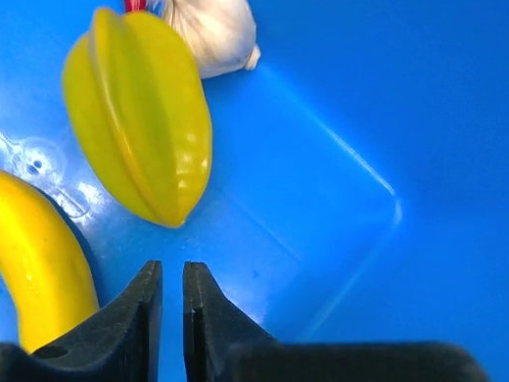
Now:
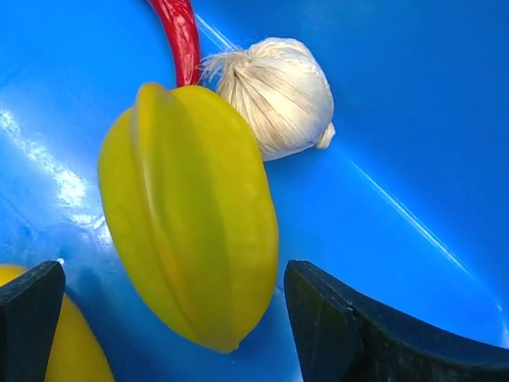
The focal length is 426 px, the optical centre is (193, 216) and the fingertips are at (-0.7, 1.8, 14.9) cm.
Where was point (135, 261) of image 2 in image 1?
[98, 157]
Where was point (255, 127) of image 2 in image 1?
[192, 44]
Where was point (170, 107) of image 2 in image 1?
[121, 28]
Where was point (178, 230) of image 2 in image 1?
[132, 123]
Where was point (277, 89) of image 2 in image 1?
[208, 12]
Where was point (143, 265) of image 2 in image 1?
[105, 160]
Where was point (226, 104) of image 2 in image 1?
[168, 26]
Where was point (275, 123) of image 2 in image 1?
[207, 40]
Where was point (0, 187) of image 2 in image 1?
out of view
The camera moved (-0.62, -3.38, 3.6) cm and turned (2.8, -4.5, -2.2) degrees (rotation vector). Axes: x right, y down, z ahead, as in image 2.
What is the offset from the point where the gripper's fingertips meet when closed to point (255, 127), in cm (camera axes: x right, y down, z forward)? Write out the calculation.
In image 1: (192, 44)
Lens distortion: small
Corrected for the turn = (192, 44) rotated by (-2.8, 4.5, 2.2) degrees = (231, 68)
Parallax in y = 68 - 127 = -59 px
Pixels from centre = 68 - 216 = -148 px
Depth = (focal length * move down - pixels from centre * move ahead) / parallax = (426 * (-3.38) - (-148) * 3.6) / (-59) = (-1439.88 - (-532.8)) / (-59) = -907.08 / (-59) = 15.4 cm
Right of the camera = (x - centre x) * depth / focal length = (255 - 193) * 15.4 / 426 = 2.2 cm
Down from the camera = (y - centre y) * depth / focal length = (127 - 216) * 15.4 / 426 = -3.2 cm
Offset = (right, down, depth) - fingertips = (2.2, -3.2, 15.4) - (-0.7, 1.8, 14.9) = (2.9, -5.0, 0.5) cm
Is that point where the fingertips would close? no
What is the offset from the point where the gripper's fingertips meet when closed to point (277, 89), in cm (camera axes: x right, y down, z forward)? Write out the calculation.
In image 1: (208, 12)
Lens distortion: small
Corrected for the turn = (208, 12) rotated by (-2.8, 4.5, 2.2) degrees = (248, 37)
Parallax in y = 37 - 89 = -52 px
Pixels from centre = 37 - 216 = -179 px
Depth = (focal length * move down - pixels from centre * move ahead) / parallax = (426 * (-3.38) - (-179) * 3.6) / (-52) = (-1439.88 - (-644.4)) / (-52) = -795.48 / (-52) = 15.3 cm
Right of the camera = (x - centre x) * depth / focal length = (277 - 193) * 15.3 / 426 = 3.0 cm
Down from the camera = (y - centre y) * depth / focal length = (89 - 216) * 15.3 / 426 = -4.6 cm
Offset = (right, down, depth) - fingertips = (3.0, -4.6, 15.3) - (-0.7, 1.8, 14.9) = (3.7, -6.4, 0.4) cm
Is that point where the fingertips would close? no
